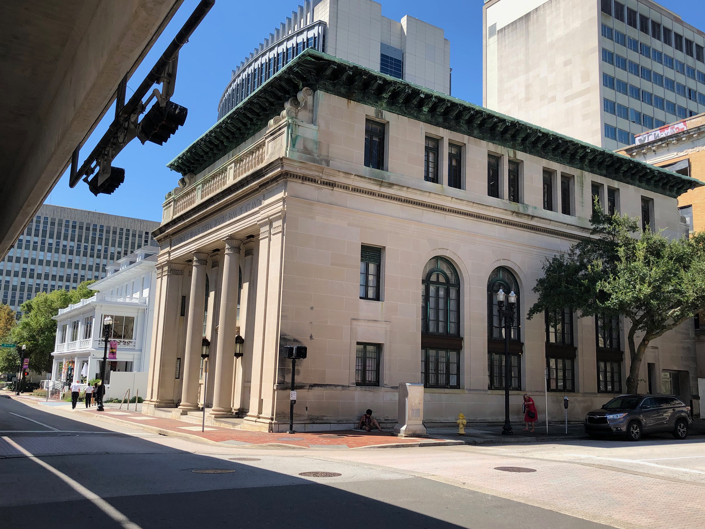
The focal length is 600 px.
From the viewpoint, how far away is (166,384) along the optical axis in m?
31.7

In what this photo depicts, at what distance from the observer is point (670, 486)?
12.1m

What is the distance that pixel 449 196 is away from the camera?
89.0ft

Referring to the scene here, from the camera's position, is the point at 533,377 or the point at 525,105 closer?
the point at 533,377

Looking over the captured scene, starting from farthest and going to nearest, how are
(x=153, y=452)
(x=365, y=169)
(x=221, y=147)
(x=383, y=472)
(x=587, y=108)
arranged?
1. (x=587, y=108)
2. (x=221, y=147)
3. (x=365, y=169)
4. (x=153, y=452)
5. (x=383, y=472)

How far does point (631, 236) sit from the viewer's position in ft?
103

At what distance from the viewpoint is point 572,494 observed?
1085 centimetres

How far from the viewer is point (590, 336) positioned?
31114 millimetres

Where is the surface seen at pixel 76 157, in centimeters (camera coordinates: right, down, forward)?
(-601, -233, 1299)

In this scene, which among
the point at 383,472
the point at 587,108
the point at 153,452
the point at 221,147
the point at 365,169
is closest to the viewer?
the point at 383,472

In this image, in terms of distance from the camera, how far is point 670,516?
935cm

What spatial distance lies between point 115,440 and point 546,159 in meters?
24.4

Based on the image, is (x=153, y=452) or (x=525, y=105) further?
(x=525, y=105)

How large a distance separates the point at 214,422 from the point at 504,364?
44.6ft

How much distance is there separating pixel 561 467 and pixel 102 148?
12.5m

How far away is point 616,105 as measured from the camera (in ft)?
226

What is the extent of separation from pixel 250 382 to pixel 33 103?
58.4 ft

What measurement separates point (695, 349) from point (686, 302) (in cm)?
1395

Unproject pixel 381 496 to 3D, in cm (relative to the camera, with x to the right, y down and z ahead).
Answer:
(46, 376, 968)

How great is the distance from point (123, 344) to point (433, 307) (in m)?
34.7

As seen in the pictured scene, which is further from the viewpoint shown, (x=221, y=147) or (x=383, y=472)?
(x=221, y=147)

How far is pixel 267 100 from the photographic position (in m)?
26.4

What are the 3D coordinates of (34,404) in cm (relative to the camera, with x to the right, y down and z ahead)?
(-2290, 1008, 4276)
